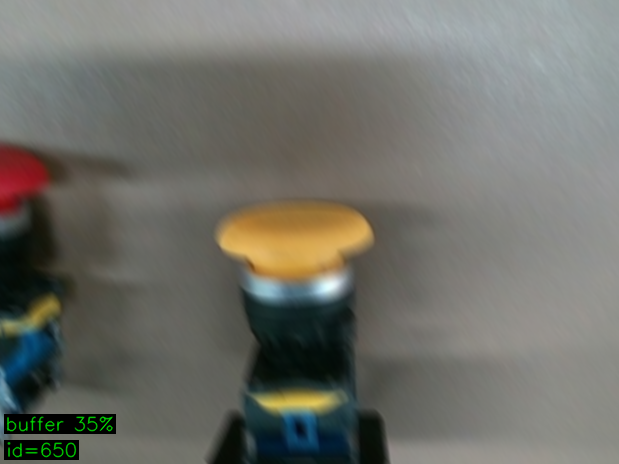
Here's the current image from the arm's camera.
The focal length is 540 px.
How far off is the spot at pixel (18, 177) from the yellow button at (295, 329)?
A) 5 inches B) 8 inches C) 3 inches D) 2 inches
C) 3 inches
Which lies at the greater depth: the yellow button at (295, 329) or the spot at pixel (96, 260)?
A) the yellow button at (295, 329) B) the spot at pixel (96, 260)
B) the spot at pixel (96, 260)
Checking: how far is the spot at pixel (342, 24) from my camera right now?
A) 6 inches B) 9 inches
A) 6 inches
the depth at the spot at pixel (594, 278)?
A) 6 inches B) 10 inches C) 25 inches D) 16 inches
A) 6 inches
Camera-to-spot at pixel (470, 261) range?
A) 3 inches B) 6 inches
B) 6 inches
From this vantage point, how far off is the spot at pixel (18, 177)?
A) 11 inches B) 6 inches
B) 6 inches
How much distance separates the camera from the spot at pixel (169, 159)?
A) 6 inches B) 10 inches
A) 6 inches
